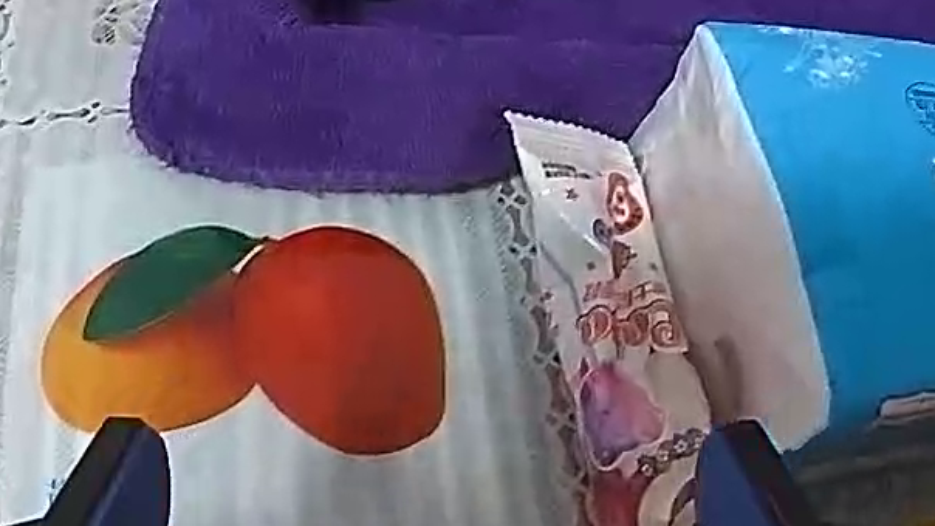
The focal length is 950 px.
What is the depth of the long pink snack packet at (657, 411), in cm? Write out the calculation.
Physical size ≈ 2.5 cm
Edge pixels: (577, 429), (706, 401)
Size in pixels = sqrt((706 - 577)^2 + (429 - 401)^2) = 132 px
Distance = focal length * physical size / size in pixels = 950 * 2.5 / 132 = 18.0 cm
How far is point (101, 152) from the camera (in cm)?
20.7
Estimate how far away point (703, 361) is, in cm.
18.0
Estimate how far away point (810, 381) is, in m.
0.14
